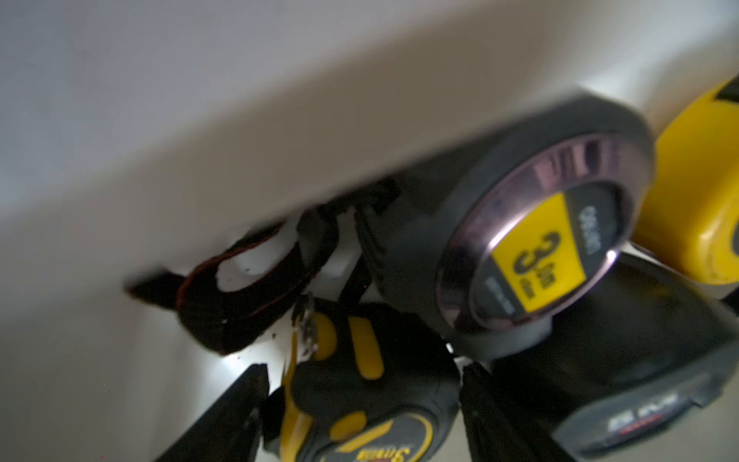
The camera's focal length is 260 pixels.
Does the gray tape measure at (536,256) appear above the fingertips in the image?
Yes.

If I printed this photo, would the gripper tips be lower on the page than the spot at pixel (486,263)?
Yes.

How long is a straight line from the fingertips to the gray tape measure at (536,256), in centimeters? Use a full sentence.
Measured from the fingertips, the gray tape measure at (536,256) is 7.1 centimeters away.

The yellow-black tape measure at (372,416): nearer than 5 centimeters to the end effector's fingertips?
yes

